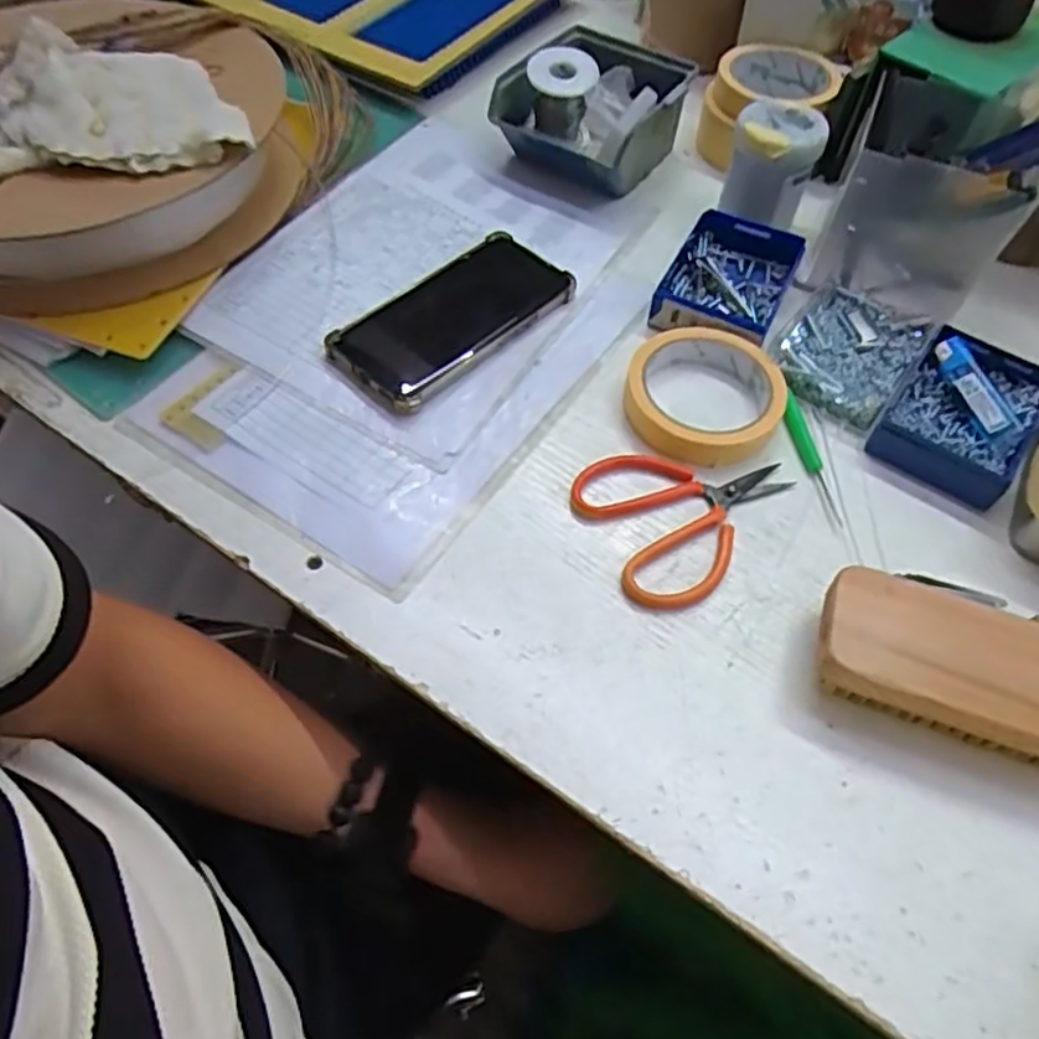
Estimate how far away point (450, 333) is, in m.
0.506
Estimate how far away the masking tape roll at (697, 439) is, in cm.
46.9
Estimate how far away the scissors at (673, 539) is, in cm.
43.6
